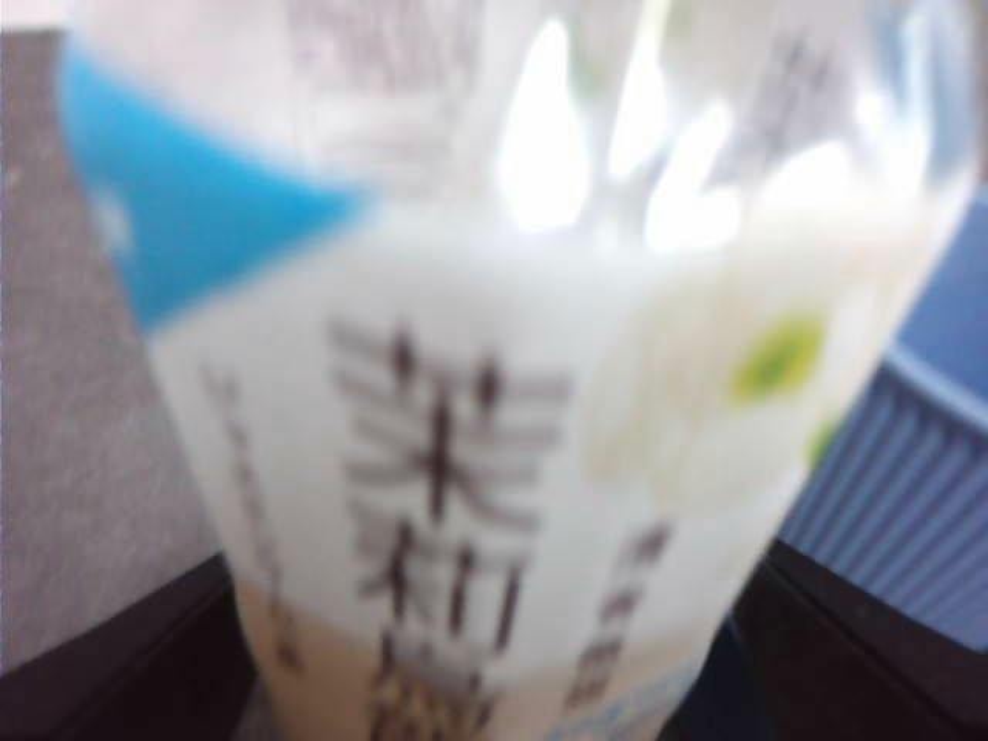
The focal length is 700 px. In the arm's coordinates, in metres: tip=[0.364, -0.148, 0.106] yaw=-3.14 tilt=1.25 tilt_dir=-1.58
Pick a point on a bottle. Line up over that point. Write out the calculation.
Bottle: at (510, 388)
Where the gripper would land: (511, 540)
Offset right in the picture ≈ -0.002 m
Offset up in the picture ≈ 0.002 m
Picture right, in the arm's axes = (cos(yaw), sin(yaw)) = (cos(-3.14), sin(-3.14)) = (-1.000, -0.002)
Picture up, in the arm's axes = (-sin(yaw), cos(yaw)) = (0.002, -1.000)
Move = offset right × picture right + offset up × picture up = -0.002 × (-1.000, -0.002) + 0.002 × (0.002, -1.000) = (0.002, -0.002) m
New position = tip + move = (0.364, -0.148) + (0.002, -0.002) = (0.366, -0.150) m
Length of the move = √(0.002² + (-0.002)²) = 0.003 m
Lined up already (within 0.02 m)? 0.003 < 0.02, so yes
